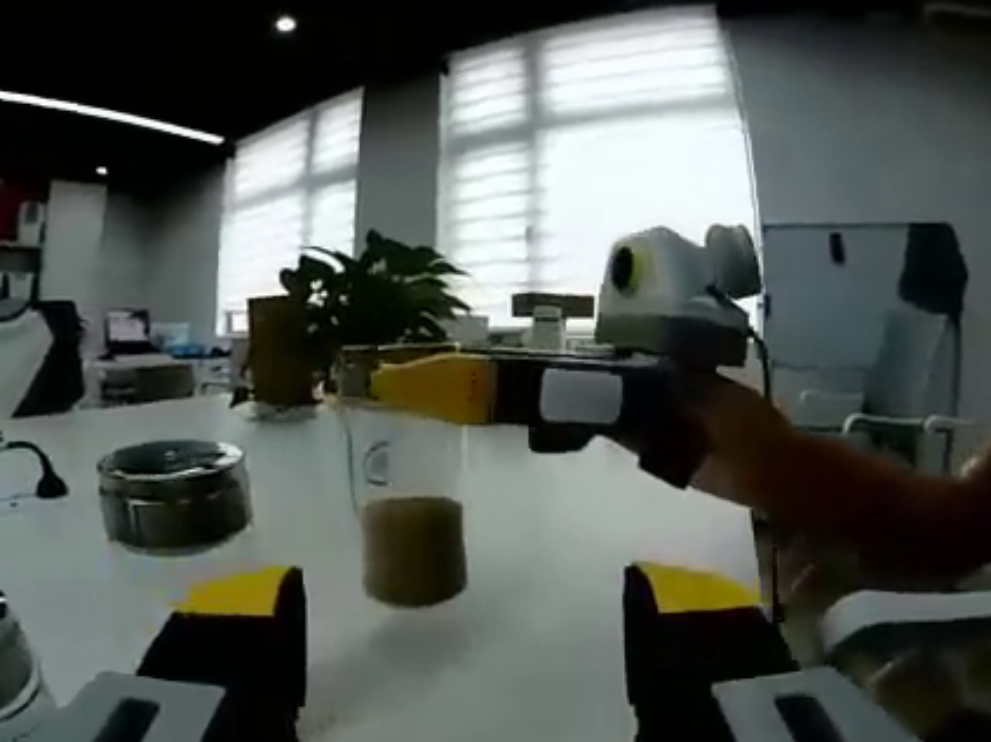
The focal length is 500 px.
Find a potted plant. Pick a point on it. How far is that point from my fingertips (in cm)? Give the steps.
Where the fingertips would meet: pixel (459, 544), depth ~ 12.4 cm
Potted plant: pixel (353, 299), depth ~ 93.5 cm
Forward = object depth - fingertip depth = 93.5 - 12.4 = 81.1 cm
Right of the fingertips ~ -22.1 cm
Down from the fingertips ~ -15.6 cm
Total distance = sqrt(forward**2 + right**2 + down**2) = sqrt(81.1**2 + (-22.1)**2 + (-15.6)**2) = 85.5 cm
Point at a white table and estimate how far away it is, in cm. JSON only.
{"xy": [501, 736], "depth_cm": 15.8}
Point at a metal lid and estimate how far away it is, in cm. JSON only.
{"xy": [172, 496], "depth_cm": 12.1}
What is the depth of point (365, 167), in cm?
301.2
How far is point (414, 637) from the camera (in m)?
0.235
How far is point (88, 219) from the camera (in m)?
3.784
